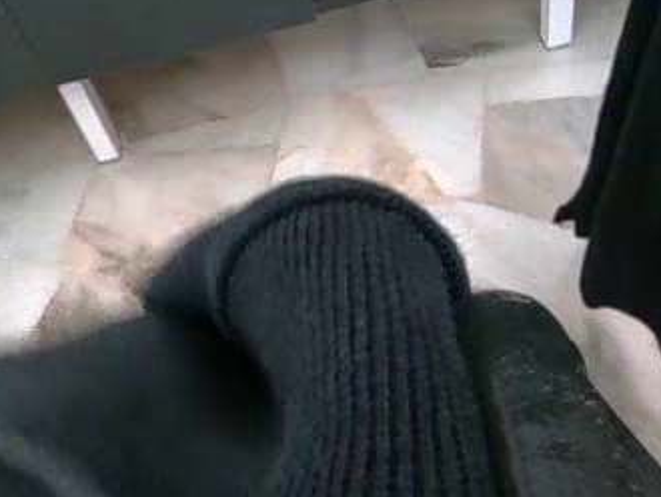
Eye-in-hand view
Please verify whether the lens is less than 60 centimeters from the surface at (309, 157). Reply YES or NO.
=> NO.
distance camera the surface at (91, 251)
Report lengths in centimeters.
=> I'd say 117.2 centimeters.
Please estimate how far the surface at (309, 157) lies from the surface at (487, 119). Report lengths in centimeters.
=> Estimated: 26.1 centimeters.
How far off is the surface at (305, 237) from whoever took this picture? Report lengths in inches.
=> Its depth is about 3.1 inches.
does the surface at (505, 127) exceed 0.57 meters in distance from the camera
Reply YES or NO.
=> YES.
